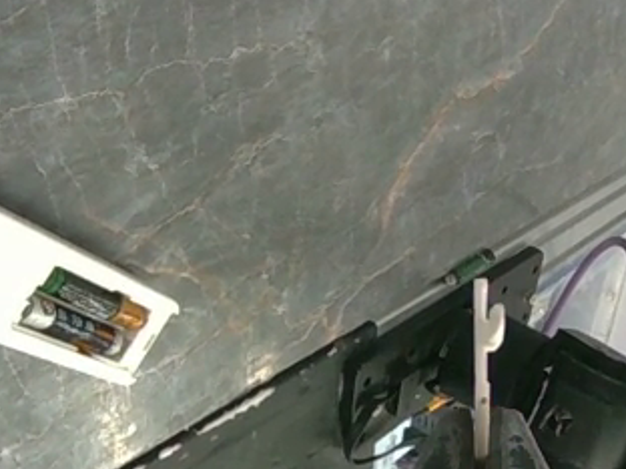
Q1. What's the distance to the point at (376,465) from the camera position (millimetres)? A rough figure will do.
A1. I'd estimate 532 millimeters.

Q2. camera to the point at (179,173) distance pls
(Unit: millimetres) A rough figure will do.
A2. It's about 332 millimeters away.

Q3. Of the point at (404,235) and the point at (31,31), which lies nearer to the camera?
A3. The point at (31,31) is closer to the camera.

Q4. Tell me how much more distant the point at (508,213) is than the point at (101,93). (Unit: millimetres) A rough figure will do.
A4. Close to 251 millimeters.

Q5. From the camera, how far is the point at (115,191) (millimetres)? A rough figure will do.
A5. It's about 314 millimeters away.

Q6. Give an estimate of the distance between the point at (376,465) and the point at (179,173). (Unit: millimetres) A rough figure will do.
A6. It's about 273 millimeters.

